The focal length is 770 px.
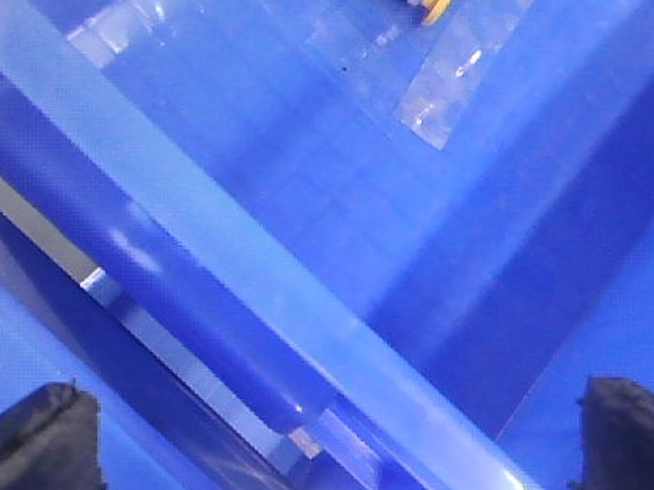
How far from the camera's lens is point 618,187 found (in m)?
0.408

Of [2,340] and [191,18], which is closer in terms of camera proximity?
[2,340]

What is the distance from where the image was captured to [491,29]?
0.414m

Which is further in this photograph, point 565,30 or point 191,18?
point 565,30

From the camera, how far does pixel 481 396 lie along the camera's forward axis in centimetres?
35.2

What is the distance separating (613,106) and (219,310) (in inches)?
12.80

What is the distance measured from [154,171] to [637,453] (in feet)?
0.332

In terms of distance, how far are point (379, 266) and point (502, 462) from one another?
0.200 m

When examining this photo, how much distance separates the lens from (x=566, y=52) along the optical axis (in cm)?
42.5

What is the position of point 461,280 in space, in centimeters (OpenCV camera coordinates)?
(6.4, 1.7, 36.6)

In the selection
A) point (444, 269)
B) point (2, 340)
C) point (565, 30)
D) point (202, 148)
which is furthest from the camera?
point (565, 30)

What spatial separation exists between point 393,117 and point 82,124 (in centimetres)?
24.6

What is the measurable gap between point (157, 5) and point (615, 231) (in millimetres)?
252

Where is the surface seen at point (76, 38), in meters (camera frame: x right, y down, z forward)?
(-0.107, -0.088, 0.333)

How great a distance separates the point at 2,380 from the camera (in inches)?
5.31

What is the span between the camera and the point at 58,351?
0.147 meters

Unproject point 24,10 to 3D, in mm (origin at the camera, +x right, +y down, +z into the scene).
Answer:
(-60, -46, 154)

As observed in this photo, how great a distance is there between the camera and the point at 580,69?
0.425 metres

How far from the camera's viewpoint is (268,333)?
0.554 feet

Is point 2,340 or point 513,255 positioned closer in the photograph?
point 2,340

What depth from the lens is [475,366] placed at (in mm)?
355

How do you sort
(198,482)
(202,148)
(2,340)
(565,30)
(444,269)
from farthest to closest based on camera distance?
(565,30)
(444,269)
(202,148)
(198,482)
(2,340)

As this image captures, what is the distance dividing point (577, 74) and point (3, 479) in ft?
1.313
